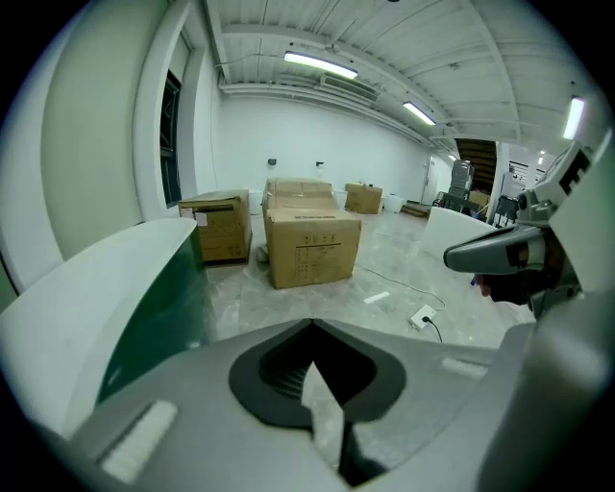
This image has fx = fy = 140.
Question: need distance the spot at 414,132 to the spot at 424,179
(Unit: m) Number only.
Answer: 1.90

Question: Estimate, in the real 3D scene, the distance from the spot at 367,273 to the spot at 242,177. (Unit: m) Number only.
Answer: 2.85

Question: distance the spot at 405,193 and the spot at 374,231
(Unit: m) Number only.
Answer: 3.39

Question: Please tell me whether the spot at 358,174 or the spot at 405,193 is farther from the camera.
Answer: spot at 405,193

Question: Let me know the depth of the spot at 424,179. (Unit: m) Number only.
Answer: 4.06

